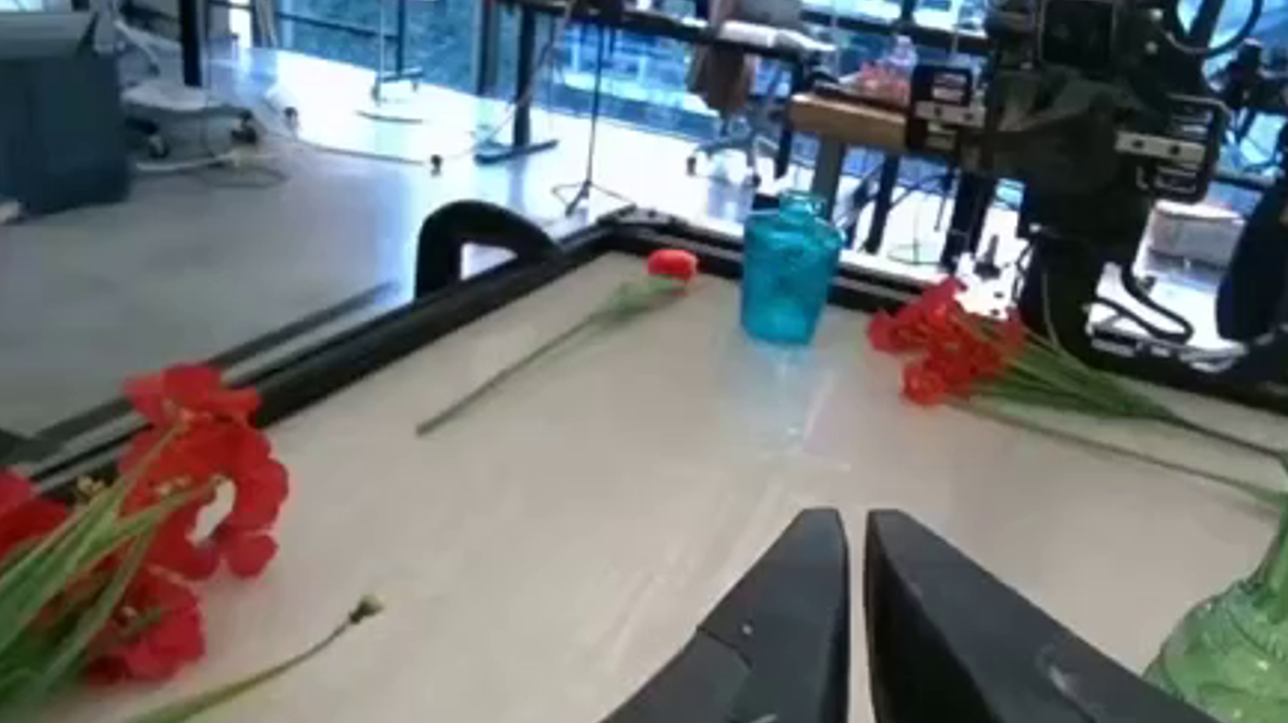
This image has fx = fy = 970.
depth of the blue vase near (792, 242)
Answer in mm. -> 645 millimetres
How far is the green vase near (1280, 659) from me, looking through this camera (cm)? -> 26.6 centimetres
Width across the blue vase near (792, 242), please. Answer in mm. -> 61 millimetres
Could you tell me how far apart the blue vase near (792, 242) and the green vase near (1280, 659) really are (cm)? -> 43.6 centimetres
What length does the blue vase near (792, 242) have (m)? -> 0.107 metres
